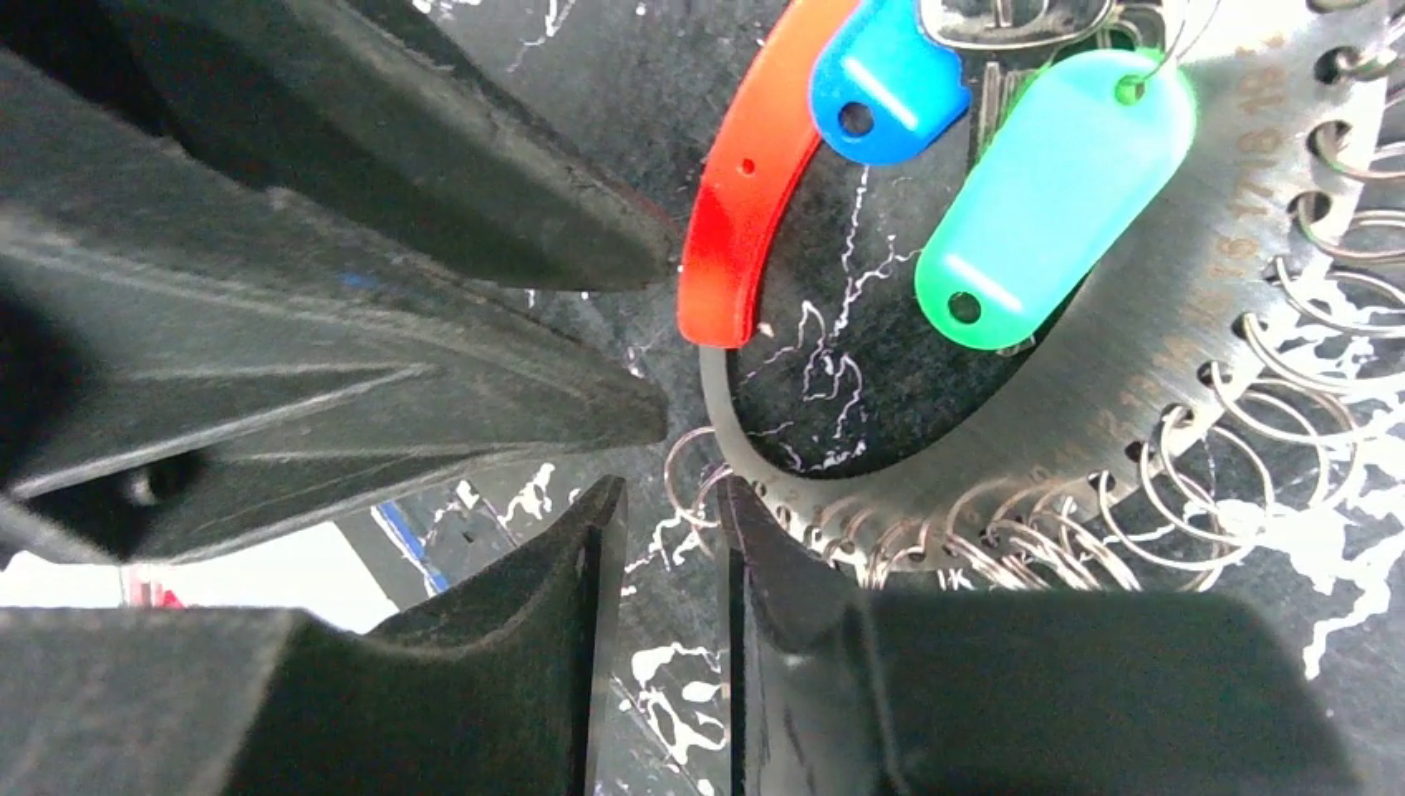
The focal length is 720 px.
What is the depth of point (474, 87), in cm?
10.2
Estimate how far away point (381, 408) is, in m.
0.098
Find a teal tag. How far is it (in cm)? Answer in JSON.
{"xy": [1091, 145], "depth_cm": 9.8}
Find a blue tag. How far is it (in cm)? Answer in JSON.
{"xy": [890, 98], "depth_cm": 11.1}
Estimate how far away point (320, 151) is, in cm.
10.6
